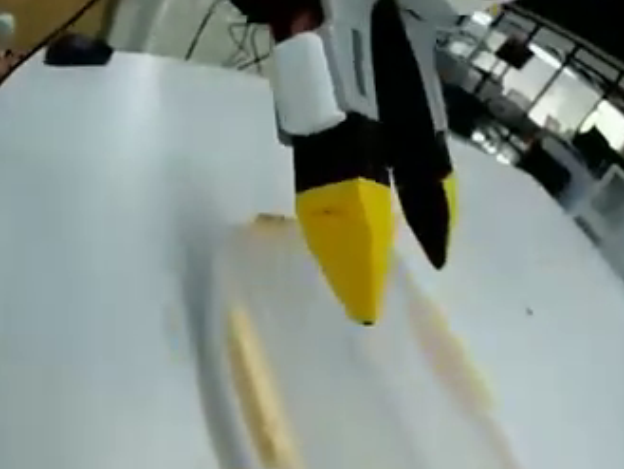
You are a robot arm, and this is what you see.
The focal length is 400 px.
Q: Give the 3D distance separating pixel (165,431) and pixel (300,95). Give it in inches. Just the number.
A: 6.2
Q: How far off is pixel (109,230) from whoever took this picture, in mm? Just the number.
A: 254
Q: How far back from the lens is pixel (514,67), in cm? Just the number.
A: 419.9
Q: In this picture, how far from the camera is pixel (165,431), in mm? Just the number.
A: 168
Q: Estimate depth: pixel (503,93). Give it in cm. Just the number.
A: 474.7
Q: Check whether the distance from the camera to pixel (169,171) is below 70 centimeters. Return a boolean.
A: true
